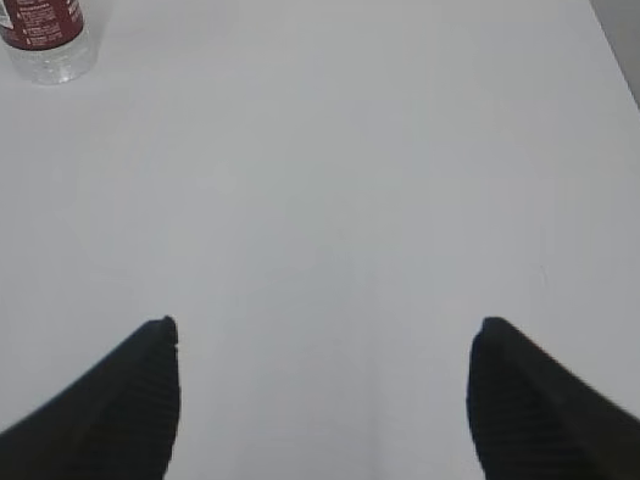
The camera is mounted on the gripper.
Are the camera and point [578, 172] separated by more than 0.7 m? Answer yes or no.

no

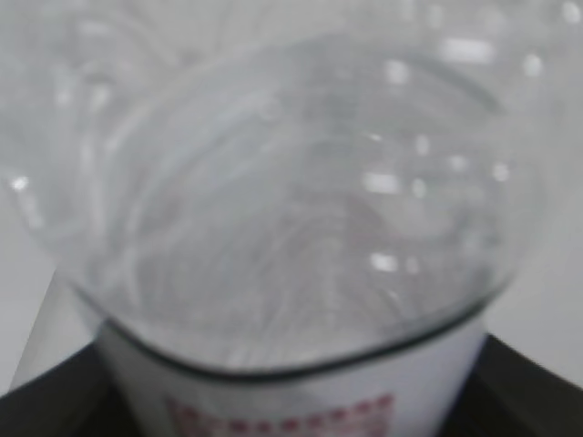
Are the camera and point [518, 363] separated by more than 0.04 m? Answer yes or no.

yes

